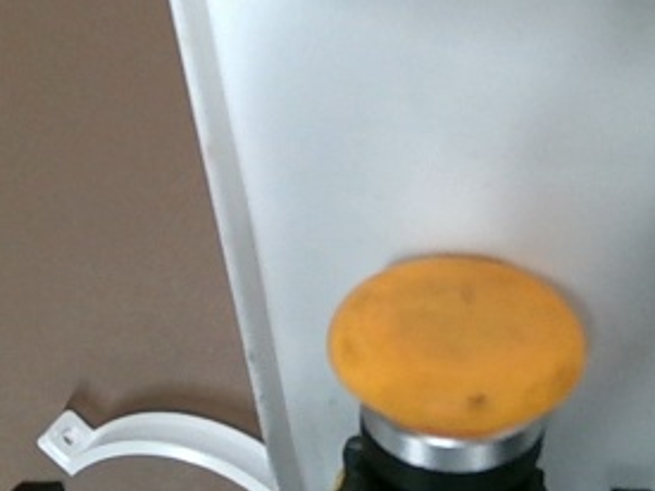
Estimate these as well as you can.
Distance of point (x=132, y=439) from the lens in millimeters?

461 mm

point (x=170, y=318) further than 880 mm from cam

no

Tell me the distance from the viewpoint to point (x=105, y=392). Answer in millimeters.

493 mm

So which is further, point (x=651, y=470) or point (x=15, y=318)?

point (x=15, y=318)

